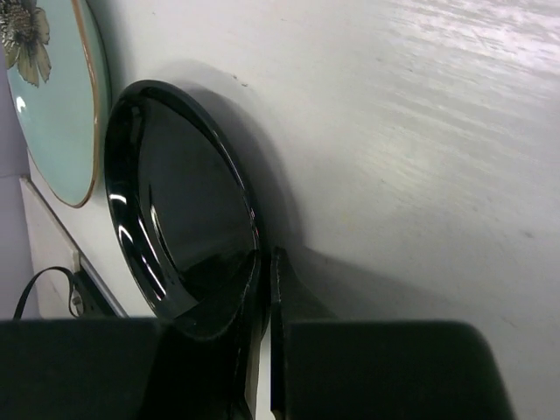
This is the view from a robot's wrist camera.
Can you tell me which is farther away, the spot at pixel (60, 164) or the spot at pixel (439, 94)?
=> the spot at pixel (60, 164)
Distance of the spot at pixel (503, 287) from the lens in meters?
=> about 0.093 m
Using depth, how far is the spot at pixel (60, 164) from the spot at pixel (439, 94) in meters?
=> about 0.317 m
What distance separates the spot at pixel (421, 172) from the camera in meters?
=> about 0.102 m
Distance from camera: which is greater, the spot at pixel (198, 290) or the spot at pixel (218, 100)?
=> the spot at pixel (198, 290)
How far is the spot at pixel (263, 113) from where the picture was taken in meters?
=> about 0.139 m
